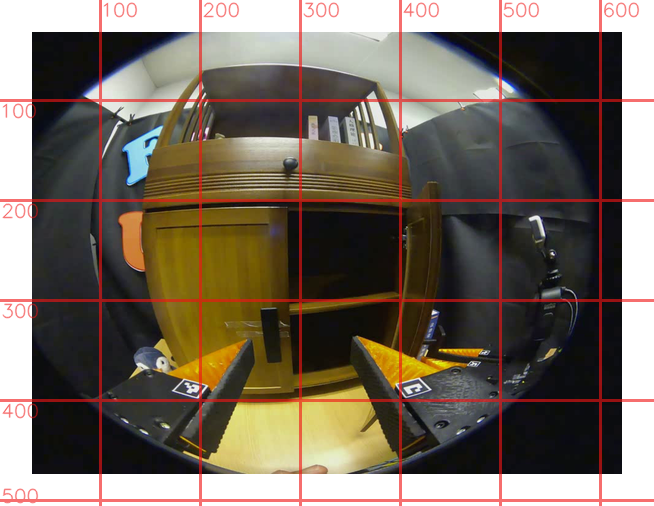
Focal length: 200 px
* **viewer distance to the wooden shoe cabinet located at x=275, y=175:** 30.5 cm.
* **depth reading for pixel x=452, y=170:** 79.3 cm.
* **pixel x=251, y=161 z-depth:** 28.8 cm.
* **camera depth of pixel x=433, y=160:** 89.5 cm.
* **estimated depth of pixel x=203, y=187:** 26.1 cm.
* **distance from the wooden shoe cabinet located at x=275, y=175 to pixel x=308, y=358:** 54.9 cm.
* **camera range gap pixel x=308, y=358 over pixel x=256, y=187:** 20.9 cm.
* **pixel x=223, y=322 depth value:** 30.9 cm.
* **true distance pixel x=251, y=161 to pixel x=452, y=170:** 99.0 cm.
